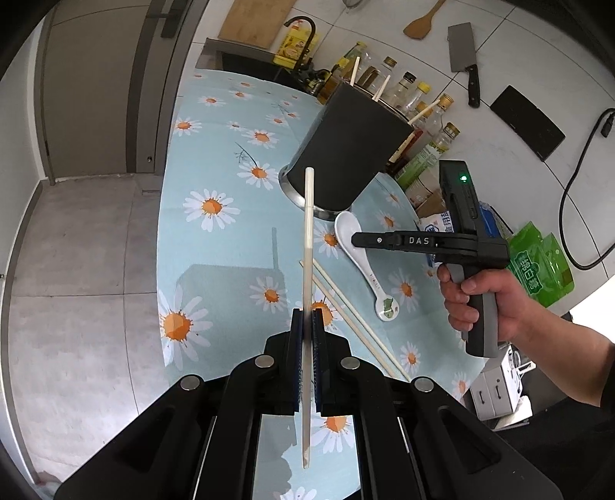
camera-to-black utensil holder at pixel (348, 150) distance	24.5 centimeters
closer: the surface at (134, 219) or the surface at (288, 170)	the surface at (288, 170)
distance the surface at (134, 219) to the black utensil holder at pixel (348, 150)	129.6 centimeters
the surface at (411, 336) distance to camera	27.6 centimeters
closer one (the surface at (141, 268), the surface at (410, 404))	the surface at (410, 404)
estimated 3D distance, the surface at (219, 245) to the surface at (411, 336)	25.4 centimeters
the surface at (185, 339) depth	16.0 centimeters
